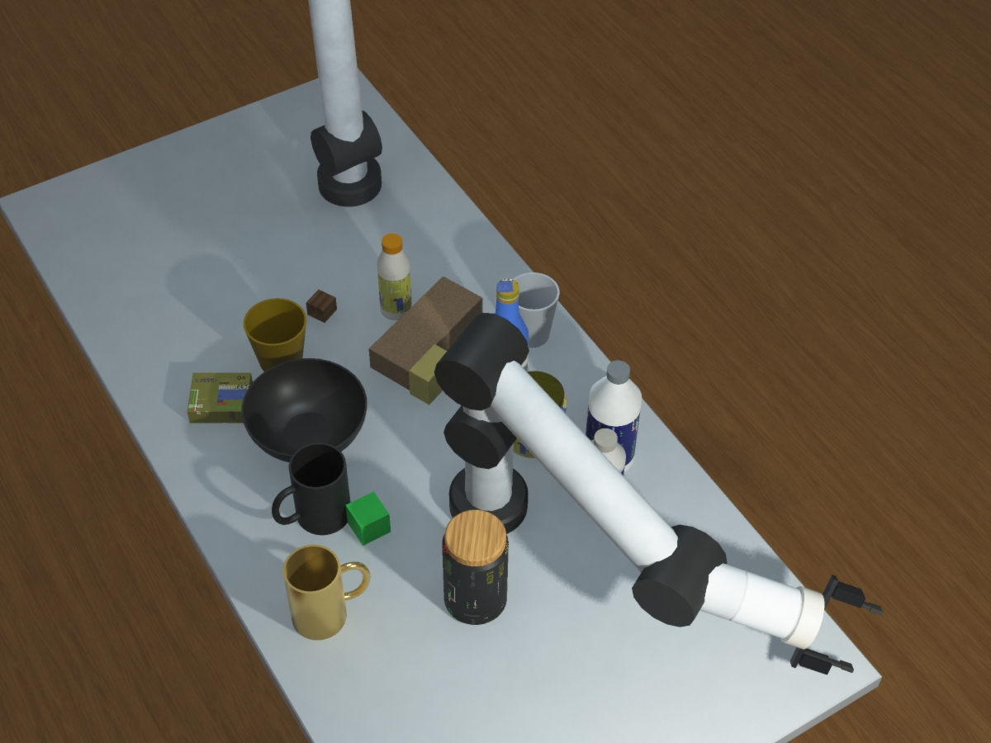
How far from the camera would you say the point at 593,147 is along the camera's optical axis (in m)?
3.589

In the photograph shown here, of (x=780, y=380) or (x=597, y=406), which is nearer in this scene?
(x=597, y=406)

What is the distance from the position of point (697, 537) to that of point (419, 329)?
0.608 meters

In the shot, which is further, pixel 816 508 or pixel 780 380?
pixel 780 380

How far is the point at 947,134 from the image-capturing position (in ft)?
11.901

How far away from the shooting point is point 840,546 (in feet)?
9.471

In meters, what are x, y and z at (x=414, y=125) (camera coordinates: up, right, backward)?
(0.587, -0.194, -3.631)

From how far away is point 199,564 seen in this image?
284.9cm

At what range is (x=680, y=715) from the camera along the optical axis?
1863mm

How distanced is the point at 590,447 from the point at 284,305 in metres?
0.602

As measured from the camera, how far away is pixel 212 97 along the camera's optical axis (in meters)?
3.691

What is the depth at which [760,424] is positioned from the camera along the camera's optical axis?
10.070ft

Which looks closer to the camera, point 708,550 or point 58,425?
point 708,550

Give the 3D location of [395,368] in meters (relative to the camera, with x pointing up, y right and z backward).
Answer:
(0.004, -0.143, -2.166)

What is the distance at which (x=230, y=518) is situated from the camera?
2041 millimetres

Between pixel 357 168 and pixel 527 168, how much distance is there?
1202mm

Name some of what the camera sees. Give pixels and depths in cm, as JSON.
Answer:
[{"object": "block", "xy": [321, 305], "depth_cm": 224.6}, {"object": "box", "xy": [217, 396], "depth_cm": 213.8}]

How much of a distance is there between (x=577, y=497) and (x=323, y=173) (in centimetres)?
86.7
